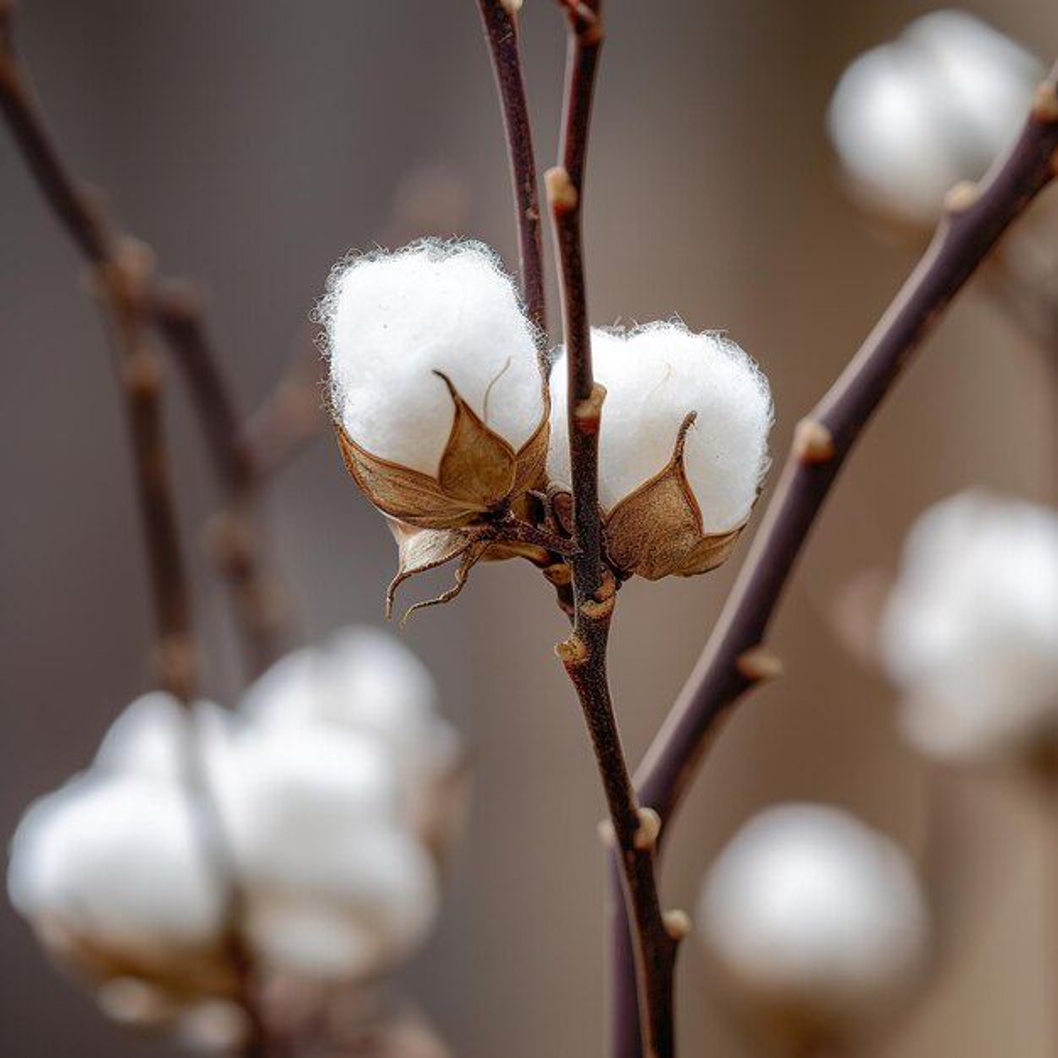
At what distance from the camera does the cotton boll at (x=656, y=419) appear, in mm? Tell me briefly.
It's roughly 371 mm from the lens.
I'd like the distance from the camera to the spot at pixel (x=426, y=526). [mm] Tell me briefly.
Approximately 363 mm.
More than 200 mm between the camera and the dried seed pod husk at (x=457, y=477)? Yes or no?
Yes.
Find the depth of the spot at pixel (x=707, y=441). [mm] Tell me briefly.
Around 375 mm.
